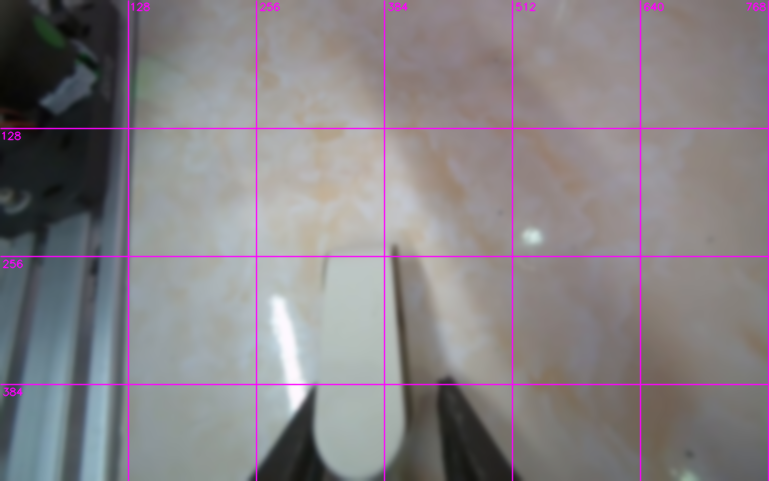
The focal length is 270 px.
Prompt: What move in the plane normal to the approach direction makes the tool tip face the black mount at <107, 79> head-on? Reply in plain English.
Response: The sideways and vertical offset from the gripper's axis to the black mount at <107, 79> is 7.3 in left and 3.8 in up.

